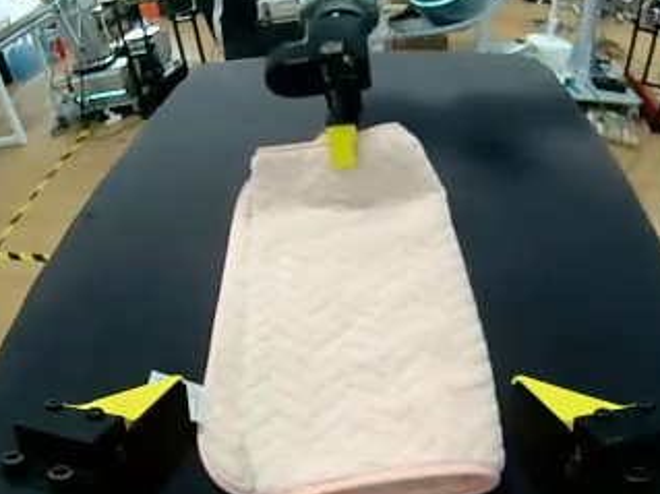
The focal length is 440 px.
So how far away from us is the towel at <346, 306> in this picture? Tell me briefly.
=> Around 0.322 metres.
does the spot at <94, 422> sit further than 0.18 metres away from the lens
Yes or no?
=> No.
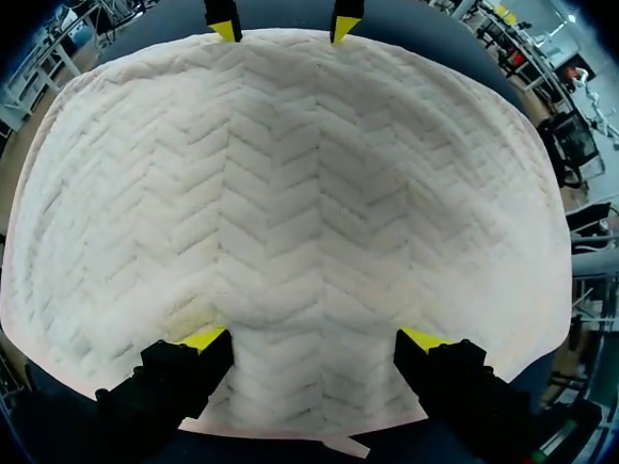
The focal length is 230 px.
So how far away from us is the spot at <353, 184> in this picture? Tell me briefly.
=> Around 0.119 metres.
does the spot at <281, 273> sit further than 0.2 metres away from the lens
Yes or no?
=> No.
